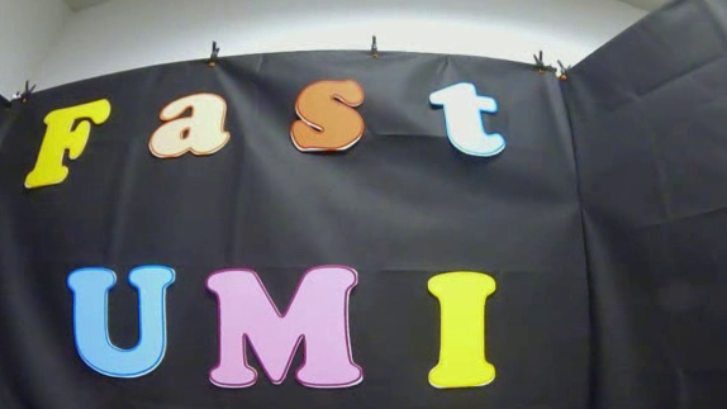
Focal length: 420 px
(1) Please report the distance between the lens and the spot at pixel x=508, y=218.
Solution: Maybe 1.039 metres.
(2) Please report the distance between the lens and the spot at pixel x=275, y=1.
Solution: Maybe 1.531 metres.
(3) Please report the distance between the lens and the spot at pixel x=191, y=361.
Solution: Maybe 0.874 metres.
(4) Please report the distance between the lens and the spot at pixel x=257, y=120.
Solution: Maybe 1.142 metres.
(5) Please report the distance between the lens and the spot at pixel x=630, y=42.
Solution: Maybe 0.994 metres.
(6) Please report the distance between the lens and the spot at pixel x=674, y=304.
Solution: Maybe 0.712 metres.
